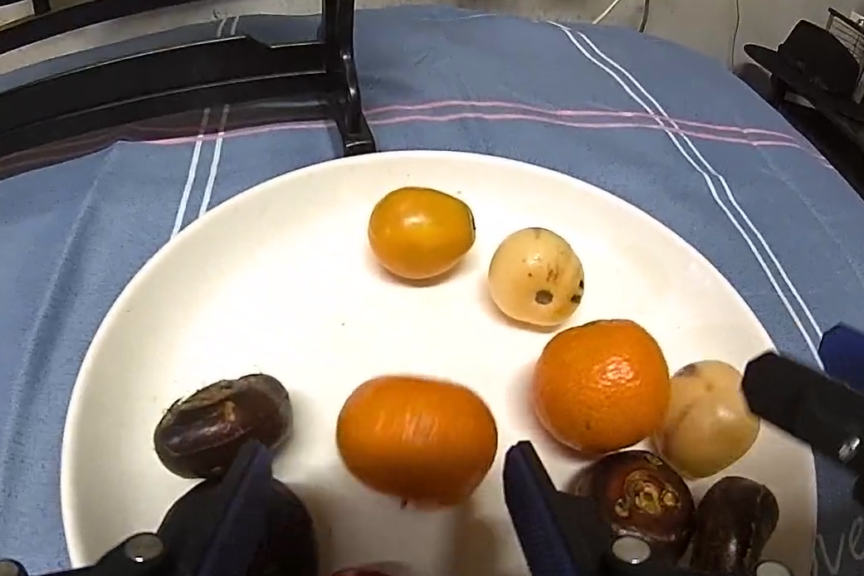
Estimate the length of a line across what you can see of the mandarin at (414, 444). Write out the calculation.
Physical span ≈ 3.7 cm
Edge pixels: (404, 505), (427, 376)
Apparent span = √((427 - 404)² + (505 - 376)²) = 131 px
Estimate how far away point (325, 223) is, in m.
0.217
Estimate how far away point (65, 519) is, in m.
0.113
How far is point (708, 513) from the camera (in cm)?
11.2
